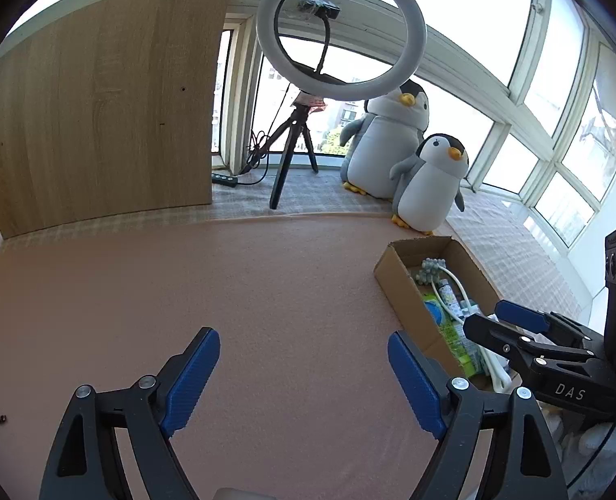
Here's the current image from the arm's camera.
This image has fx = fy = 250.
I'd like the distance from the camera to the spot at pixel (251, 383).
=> 233 mm
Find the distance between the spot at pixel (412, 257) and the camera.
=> 393 mm
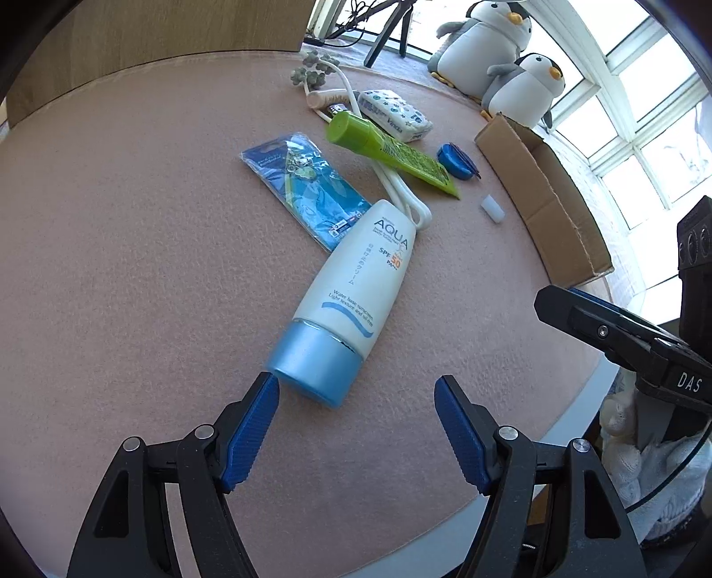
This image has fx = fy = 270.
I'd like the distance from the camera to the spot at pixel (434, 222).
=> 231 mm
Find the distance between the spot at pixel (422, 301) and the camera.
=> 197 mm
